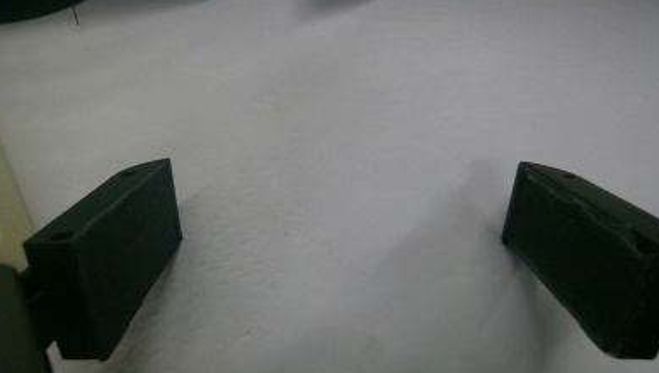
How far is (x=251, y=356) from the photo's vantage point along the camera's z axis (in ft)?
0.28

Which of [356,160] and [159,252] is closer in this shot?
[159,252]

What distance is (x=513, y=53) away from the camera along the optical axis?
132 millimetres

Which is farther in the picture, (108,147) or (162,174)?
(108,147)

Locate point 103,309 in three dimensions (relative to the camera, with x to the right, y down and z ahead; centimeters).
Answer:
(-4.0, 2.2, 6.4)

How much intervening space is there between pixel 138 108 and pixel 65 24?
48 millimetres

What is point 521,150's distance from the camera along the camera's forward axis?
115mm

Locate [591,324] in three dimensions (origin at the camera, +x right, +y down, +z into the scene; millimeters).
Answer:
(48, 25, 69)

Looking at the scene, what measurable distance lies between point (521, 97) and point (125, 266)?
0.12 m

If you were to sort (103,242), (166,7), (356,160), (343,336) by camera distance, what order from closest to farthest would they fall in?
(103,242) < (343,336) < (356,160) < (166,7)

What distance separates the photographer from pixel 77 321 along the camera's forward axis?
0.06 metres

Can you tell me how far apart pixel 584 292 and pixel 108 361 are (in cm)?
10.2

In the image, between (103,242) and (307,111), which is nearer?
(103,242)

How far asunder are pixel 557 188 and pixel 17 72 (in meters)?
0.16

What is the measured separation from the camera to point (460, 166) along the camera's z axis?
0.11m

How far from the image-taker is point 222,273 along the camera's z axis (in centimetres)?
9.4

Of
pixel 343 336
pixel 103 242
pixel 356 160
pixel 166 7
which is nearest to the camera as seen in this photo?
pixel 103 242

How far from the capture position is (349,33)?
0.431 feet

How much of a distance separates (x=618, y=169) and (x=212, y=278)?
0.12 m

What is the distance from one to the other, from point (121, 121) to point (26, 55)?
4.5 centimetres

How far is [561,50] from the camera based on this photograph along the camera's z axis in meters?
0.13

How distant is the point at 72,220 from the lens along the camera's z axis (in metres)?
0.06

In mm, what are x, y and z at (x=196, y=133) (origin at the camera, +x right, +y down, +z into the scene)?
(-40, -16, 111)
